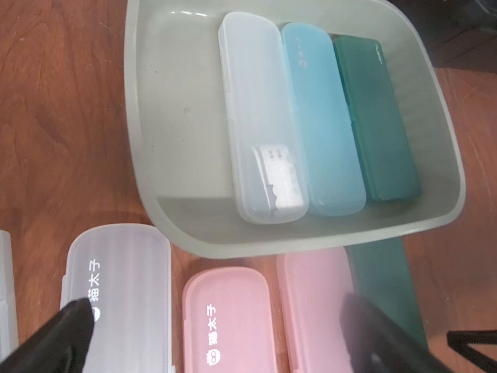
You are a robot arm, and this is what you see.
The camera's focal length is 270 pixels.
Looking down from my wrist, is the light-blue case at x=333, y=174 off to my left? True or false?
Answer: False
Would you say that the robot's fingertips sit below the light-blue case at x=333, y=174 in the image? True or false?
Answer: True
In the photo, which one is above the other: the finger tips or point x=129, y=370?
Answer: The finger tips
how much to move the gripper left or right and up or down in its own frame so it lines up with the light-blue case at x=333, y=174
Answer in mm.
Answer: right: 121 / down: 61
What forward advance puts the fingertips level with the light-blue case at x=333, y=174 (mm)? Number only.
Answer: 184
